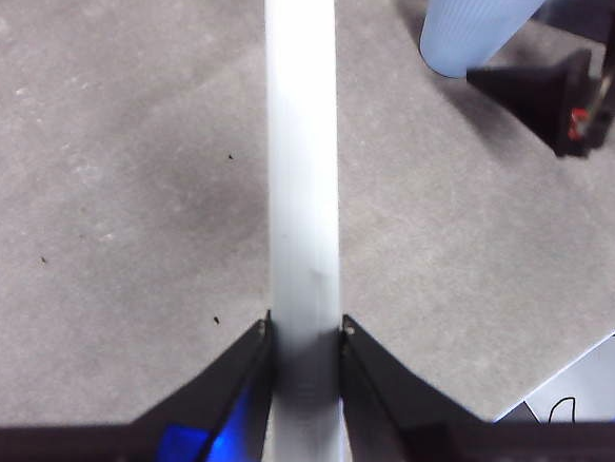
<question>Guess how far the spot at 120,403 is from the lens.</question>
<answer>30.1 cm</answer>
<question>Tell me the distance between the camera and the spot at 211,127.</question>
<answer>36.5 cm</answer>
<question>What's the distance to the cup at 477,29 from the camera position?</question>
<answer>33.6 cm</answer>
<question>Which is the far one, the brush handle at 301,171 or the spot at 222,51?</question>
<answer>the spot at 222,51</answer>
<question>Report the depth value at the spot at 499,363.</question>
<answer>32.8 cm</answer>
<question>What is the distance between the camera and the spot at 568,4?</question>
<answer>35.0 cm</answer>
